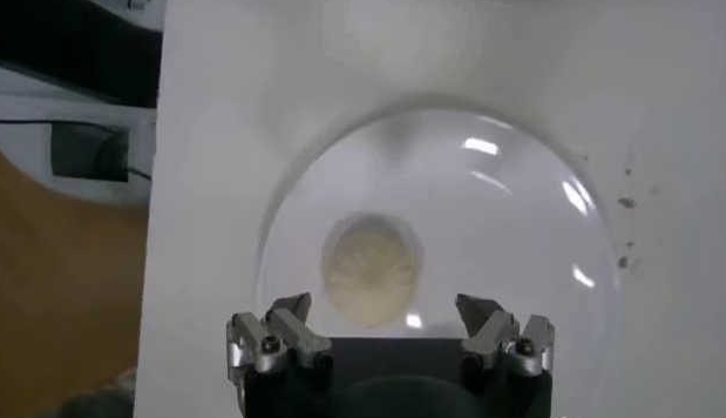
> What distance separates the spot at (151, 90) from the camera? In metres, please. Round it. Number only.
0.85
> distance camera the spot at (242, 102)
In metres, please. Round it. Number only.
0.35
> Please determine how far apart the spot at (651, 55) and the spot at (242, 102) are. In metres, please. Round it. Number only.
0.39
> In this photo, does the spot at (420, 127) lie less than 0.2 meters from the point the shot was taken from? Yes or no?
No.
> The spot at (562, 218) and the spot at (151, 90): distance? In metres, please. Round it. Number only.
0.86
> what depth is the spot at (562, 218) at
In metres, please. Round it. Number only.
0.35
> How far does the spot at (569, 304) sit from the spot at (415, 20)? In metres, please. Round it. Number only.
0.30
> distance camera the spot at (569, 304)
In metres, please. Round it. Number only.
0.35
